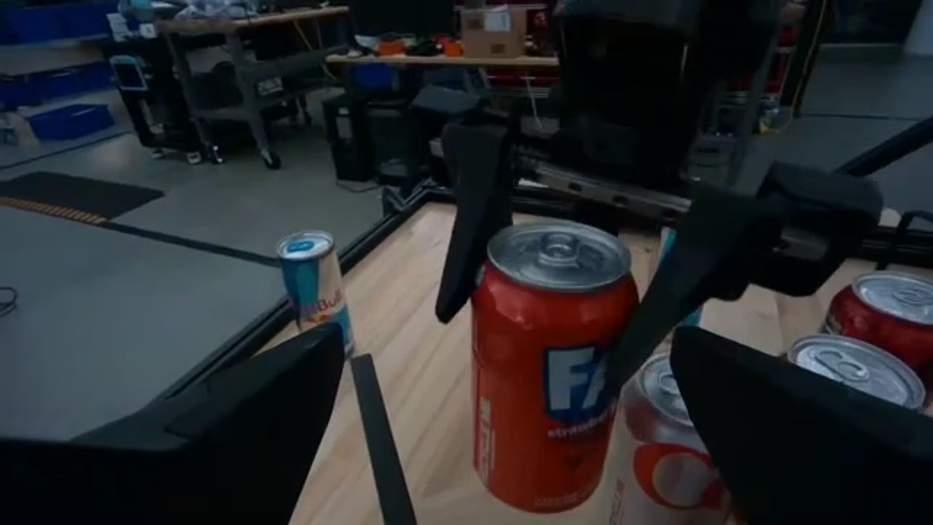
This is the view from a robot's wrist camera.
Q: how far left or right do the fingers have to go to be in line with the red can at (x=553, y=371)
(Unit: cm) Just the number. Count left as positive.
A: -2.0
Q: Looking through the gripper camera, what's the vertical distance between the gripper's aim line and the red can at (x=553, y=371), in cm? Just the number. Count down as positive.
A: +3.8
Q: Along the gripper's pointing direction, how far is the fingertip plane from the red can at (x=553, y=371), in cm? Just the number.
A: 5.1
